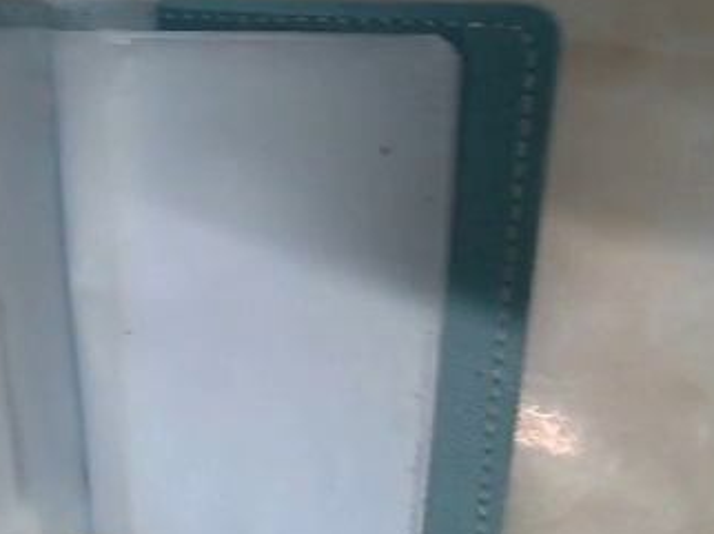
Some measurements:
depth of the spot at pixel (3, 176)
13.5 centimeters

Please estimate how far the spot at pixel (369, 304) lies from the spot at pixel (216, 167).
3.4 centimeters

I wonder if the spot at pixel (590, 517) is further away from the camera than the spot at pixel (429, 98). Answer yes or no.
yes

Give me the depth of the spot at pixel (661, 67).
13.3 centimeters

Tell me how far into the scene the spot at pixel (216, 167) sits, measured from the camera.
14.2 centimeters

